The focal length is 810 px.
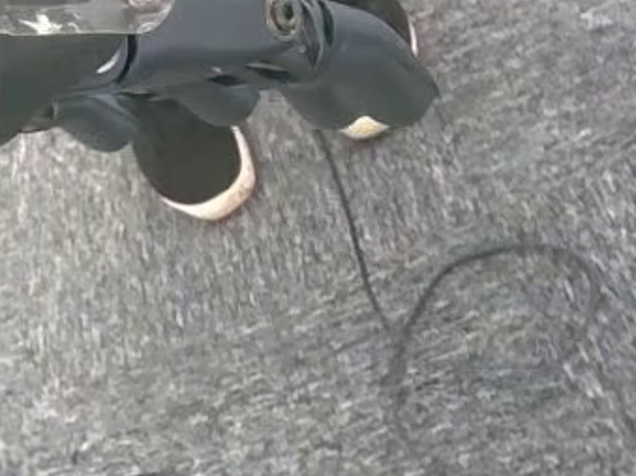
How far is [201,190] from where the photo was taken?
0.554 metres

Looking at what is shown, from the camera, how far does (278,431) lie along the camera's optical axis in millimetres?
481

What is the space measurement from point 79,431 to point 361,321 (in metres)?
0.199

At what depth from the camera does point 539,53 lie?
21.89 inches

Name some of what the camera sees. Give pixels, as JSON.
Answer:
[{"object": "cable", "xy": [400, 360]}]

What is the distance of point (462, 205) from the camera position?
520 millimetres

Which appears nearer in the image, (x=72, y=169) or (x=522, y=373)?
(x=522, y=373)

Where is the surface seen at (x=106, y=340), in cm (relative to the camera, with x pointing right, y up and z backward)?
(-14.7, -7.1, -54.4)

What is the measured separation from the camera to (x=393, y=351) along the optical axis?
48.6 centimetres

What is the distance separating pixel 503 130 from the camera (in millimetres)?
536

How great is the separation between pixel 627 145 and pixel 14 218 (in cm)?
44.4

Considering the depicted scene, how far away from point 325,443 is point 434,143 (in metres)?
0.210

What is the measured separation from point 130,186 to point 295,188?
0.442 feet

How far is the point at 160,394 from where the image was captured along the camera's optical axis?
0.513m

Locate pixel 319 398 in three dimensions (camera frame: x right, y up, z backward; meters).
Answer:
(0.000, -0.097, -0.485)

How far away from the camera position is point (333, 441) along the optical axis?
47.1 cm
